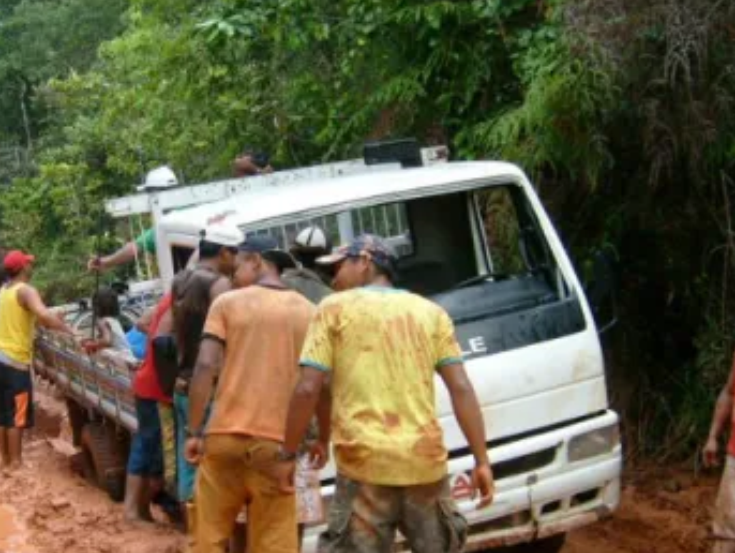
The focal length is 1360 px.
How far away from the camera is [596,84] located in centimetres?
870

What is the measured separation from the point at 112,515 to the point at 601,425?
3.43 meters

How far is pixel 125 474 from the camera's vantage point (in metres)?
9.81

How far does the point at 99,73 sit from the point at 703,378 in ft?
63.8

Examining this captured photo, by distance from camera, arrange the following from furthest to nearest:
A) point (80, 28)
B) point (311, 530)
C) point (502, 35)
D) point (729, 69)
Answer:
1. point (80, 28)
2. point (502, 35)
3. point (729, 69)
4. point (311, 530)

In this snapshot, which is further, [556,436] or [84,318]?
[84,318]

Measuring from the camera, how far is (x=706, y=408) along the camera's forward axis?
9.36m

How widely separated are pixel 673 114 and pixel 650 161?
0.45m

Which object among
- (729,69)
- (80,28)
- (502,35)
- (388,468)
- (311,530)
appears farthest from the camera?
(80,28)

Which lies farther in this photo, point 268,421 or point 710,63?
point 710,63

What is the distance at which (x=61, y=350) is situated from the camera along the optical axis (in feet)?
36.0

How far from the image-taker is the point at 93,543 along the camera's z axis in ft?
25.9

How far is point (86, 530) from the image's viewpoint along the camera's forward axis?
833 cm

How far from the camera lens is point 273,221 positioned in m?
7.07

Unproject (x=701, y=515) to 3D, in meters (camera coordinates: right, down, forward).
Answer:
(2.05, 1.47, 8.50)

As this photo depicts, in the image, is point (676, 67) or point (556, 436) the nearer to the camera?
point (556, 436)

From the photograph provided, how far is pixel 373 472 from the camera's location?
489 cm

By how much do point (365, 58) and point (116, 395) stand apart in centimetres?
392

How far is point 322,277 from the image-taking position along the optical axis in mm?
7023

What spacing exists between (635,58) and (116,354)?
3.80 m

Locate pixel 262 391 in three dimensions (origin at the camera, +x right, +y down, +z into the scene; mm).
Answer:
(-424, 464, 5492)

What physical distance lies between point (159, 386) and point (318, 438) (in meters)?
2.27

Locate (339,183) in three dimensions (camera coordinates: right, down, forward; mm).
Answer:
(-156, -510, 7554)
